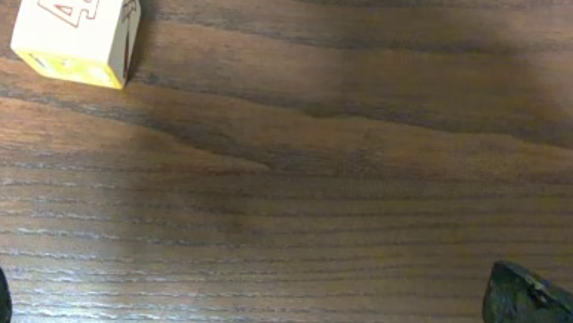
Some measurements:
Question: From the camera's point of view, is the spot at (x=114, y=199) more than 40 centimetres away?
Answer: no

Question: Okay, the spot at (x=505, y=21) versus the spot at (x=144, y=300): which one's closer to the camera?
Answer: the spot at (x=144, y=300)

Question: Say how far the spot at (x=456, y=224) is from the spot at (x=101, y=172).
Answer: 12.4 centimetres

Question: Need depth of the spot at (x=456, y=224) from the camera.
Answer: 17.6 centimetres

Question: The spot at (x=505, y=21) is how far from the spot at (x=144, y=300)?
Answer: 16.7 centimetres

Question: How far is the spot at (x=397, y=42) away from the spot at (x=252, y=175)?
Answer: 7.4 centimetres

